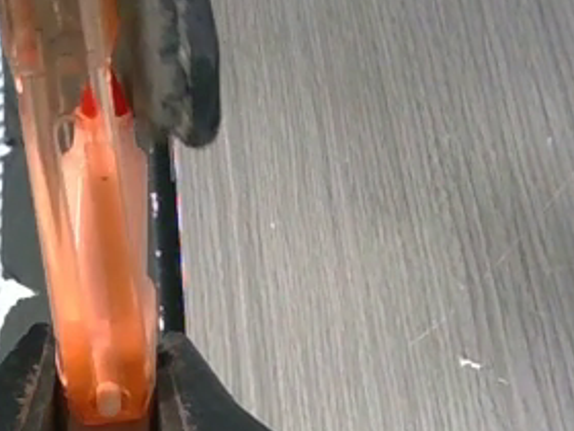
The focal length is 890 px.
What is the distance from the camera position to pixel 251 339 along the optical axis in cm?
35.4

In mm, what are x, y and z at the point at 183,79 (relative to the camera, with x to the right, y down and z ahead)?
(-11, -14, 90)

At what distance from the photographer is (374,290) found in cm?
33.2

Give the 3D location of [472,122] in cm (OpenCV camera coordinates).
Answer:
(6.4, -3.3, 33.2)

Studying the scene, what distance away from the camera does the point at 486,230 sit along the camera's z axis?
1.041ft

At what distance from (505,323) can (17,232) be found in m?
0.251

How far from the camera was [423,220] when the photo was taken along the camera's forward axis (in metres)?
0.331

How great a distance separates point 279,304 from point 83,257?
24.9 cm

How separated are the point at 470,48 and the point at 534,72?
1.04 inches

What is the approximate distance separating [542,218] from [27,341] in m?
0.217

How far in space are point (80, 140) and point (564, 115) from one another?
0.244 meters

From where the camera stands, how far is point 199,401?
0.347 feet

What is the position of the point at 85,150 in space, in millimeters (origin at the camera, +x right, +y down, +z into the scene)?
(-23, -7, 101)

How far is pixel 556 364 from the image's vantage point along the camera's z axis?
29.2cm

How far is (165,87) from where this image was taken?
9.2 cm

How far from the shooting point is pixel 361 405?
0.321 meters

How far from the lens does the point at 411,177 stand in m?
0.338
